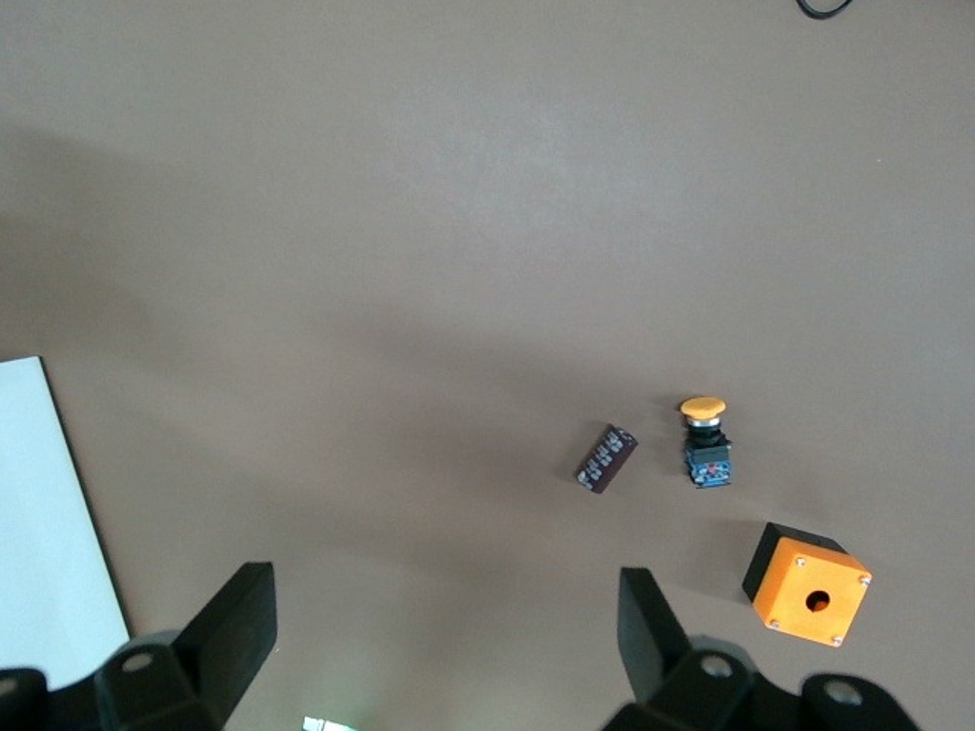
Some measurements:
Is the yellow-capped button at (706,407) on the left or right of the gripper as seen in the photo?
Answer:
Right, that's it.
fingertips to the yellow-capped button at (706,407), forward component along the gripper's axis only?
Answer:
366 mm along the approach axis.
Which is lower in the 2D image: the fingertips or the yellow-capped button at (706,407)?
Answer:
In the 2D image, the fingertips appear lower than the yellow-capped button at (706,407).
